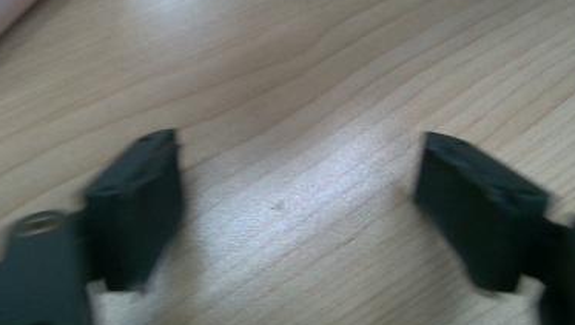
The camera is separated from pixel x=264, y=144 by 113 mm.
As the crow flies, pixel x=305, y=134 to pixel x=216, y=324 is 64 mm.
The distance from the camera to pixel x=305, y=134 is 115 mm.
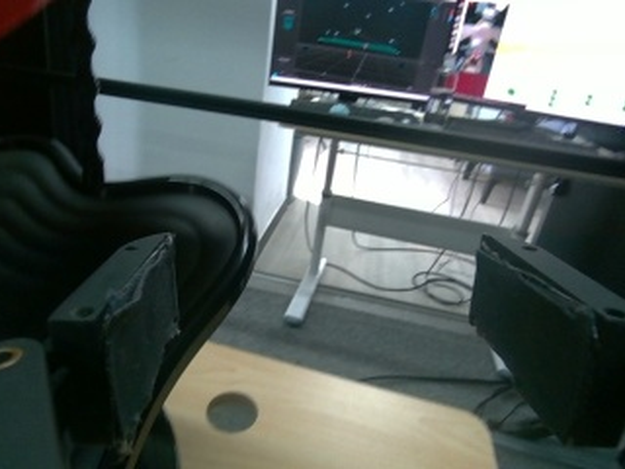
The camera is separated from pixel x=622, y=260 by 1351 mm.
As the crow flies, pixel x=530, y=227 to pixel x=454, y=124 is 612 mm.
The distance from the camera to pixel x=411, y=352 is 1521 mm.
